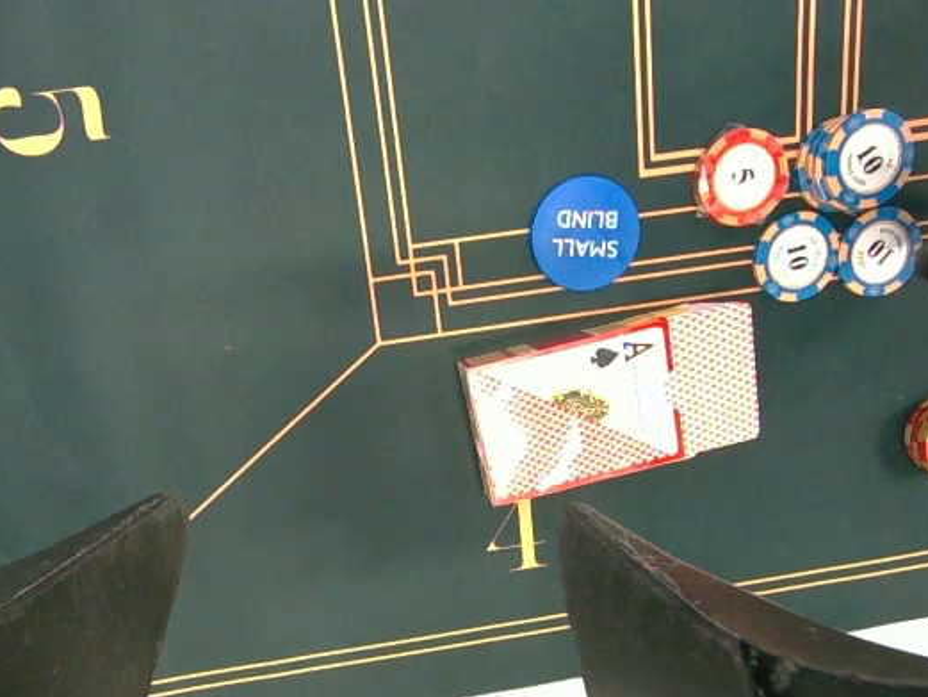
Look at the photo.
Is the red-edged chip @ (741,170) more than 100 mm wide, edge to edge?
Nope.
